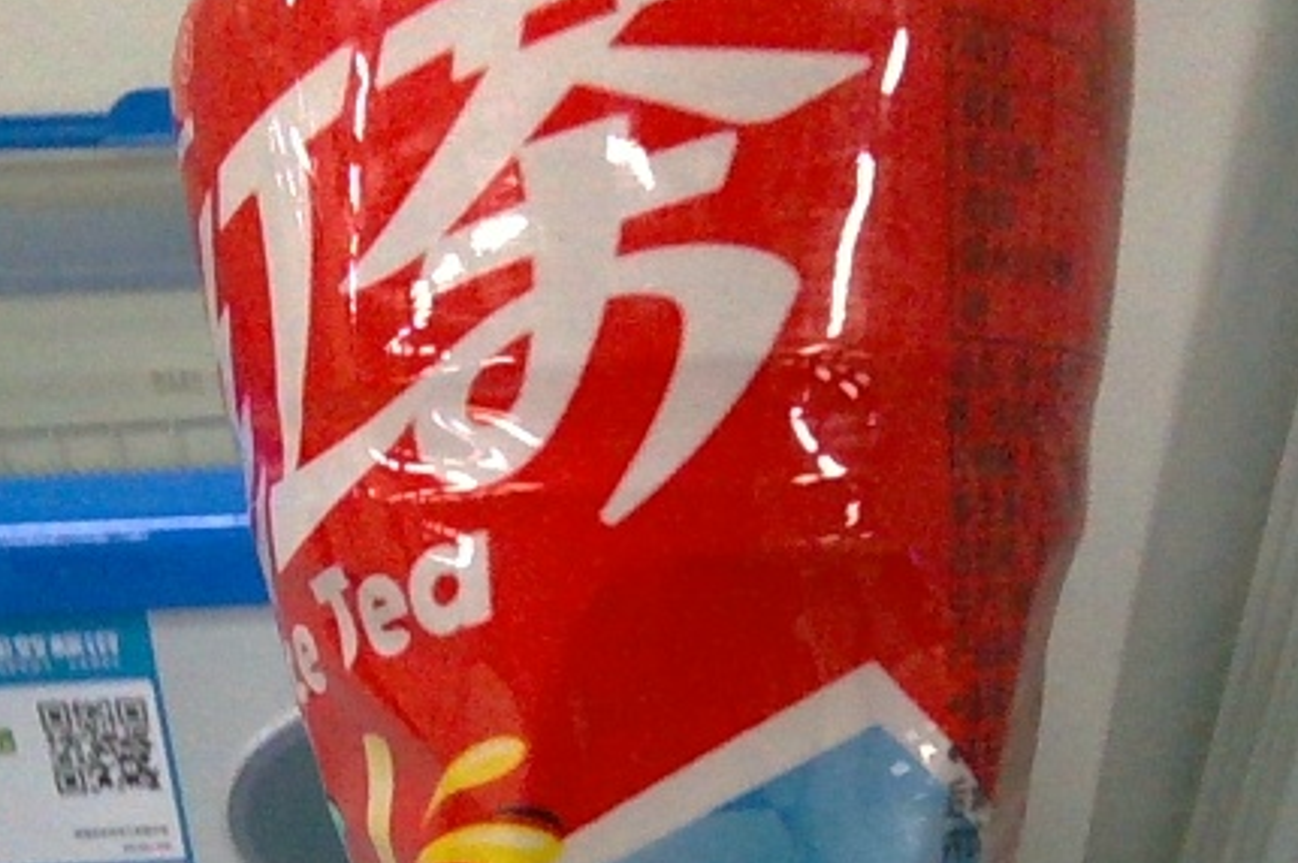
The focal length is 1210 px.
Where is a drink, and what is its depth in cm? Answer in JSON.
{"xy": [653, 206], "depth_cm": 6.2}
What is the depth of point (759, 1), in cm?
6.1
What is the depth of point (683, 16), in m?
0.061
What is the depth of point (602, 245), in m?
0.062
